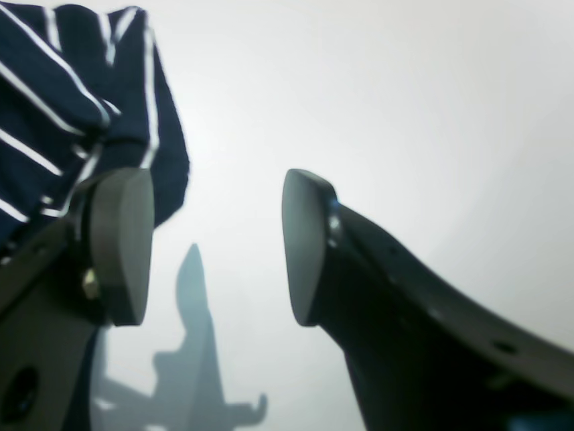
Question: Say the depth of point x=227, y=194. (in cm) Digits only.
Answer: 21.1

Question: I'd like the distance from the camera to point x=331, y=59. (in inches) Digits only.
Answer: 9.6

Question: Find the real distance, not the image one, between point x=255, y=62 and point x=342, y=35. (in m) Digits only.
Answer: 0.067

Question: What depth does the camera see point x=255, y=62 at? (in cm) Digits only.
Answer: 22.0

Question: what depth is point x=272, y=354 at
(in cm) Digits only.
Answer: 22.3

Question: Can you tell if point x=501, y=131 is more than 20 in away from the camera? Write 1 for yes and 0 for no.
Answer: 0

